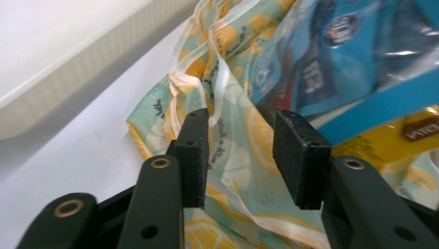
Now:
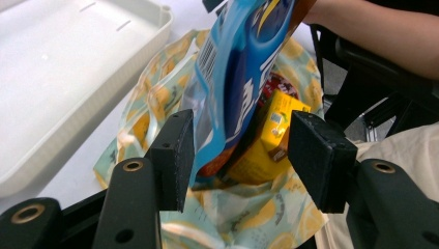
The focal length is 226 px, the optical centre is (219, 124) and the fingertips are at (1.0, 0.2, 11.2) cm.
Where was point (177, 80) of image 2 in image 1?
[248, 19]
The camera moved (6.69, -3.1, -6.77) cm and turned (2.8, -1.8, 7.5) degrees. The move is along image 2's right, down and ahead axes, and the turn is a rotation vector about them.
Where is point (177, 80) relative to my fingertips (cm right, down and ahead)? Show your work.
Same point in image 1: (248, 19)
Lens distortion: small
Corrected for the turn = (248, 19) rotated by (-2.8, 1.8, -7.5) degrees = (242, 29)
Parallax in x = 242 − 177 = 65 px
Pixels from centre = 242 − 219 = 23 px
Depth = (focal length × move right − pixels from centre × move ahead) / parallax = (226 × 6.69 − 23 × (-6.77)) / 65 = (1511.94 − (-155.71)) / 65 = 1667.65 / 65 = 25.7 cm
Right of the camera = (x − centre x) × depth / focal length = (177 − 219) × 25.7 / 226 = -4.8 cm
Down from the camera = (y − centre y) × depth / focal length = (80 − 124) × 25.7 / 226 = -5.0 cm
Offset = (right, down, depth) − fingertips = (-4.8, -5.0, 25.7) − (1.0, 0.2, 11.2) = (-5.8, -5.2, 14.5) cm
Between the fingers? no
